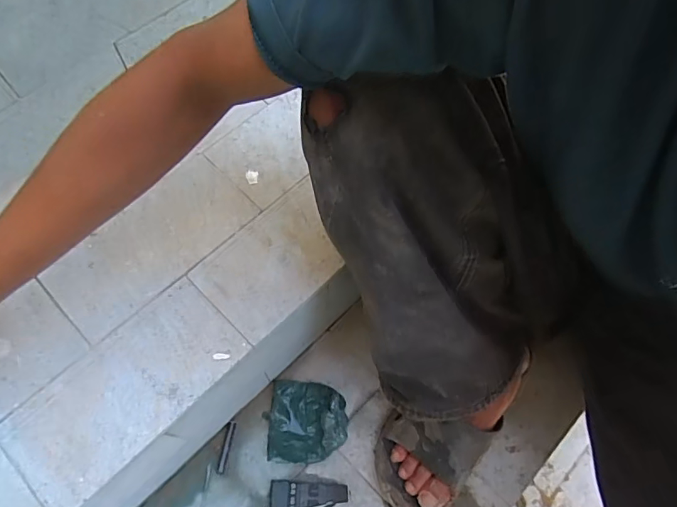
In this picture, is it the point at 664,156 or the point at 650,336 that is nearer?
the point at 664,156

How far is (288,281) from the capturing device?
46.0 centimetres

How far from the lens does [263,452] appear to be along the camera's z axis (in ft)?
1.879

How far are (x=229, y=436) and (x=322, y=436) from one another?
4.37 inches

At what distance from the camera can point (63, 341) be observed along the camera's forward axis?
16.91 inches

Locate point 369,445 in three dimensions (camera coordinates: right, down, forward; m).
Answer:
(0.037, 0.234, 0.576)

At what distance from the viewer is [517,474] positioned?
1.845ft

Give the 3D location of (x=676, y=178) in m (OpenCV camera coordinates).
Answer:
(0.155, -0.034, 0.222)

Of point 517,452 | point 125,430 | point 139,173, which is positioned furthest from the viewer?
point 517,452

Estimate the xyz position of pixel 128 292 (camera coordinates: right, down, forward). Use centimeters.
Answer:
(-19.6, 3.7, 45.0)

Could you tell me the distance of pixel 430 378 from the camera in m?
0.435

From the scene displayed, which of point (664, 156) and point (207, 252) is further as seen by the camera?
point (207, 252)

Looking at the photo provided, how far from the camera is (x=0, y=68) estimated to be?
0.415 m

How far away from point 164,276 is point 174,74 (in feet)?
0.680

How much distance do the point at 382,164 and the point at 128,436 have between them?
0.306 meters

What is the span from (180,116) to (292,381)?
1.230ft

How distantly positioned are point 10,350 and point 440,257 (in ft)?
1.252

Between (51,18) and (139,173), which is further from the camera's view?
(51,18)

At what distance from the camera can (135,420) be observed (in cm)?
40.2

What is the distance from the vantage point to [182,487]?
1.817ft

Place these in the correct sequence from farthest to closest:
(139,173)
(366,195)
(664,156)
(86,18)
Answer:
(86,18) → (139,173) → (366,195) → (664,156)

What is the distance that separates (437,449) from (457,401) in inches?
4.02

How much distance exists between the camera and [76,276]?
45.5 centimetres
